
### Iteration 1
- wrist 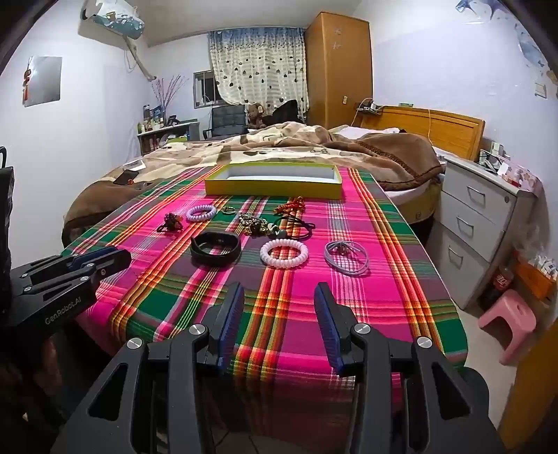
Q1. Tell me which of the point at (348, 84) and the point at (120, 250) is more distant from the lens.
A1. the point at (348, 84)

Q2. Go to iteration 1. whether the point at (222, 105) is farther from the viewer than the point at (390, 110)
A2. yes


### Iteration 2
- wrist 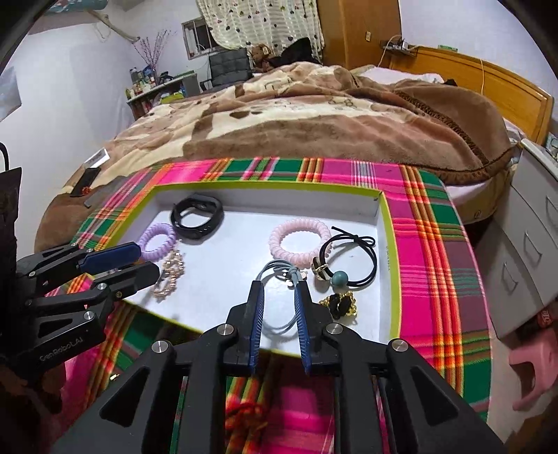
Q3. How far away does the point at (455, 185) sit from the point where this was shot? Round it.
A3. 39 centimetres

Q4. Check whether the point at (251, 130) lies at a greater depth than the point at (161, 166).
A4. yes

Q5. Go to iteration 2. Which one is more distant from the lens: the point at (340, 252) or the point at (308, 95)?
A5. the point at (308, 95)

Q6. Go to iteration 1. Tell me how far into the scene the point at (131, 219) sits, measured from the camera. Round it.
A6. 36 centimetres

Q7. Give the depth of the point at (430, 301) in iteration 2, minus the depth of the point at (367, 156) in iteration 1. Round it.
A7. -87 centimetres

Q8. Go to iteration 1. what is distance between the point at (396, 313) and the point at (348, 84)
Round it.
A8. 240 centimetres

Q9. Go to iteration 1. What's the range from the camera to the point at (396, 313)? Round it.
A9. 17 centimetres

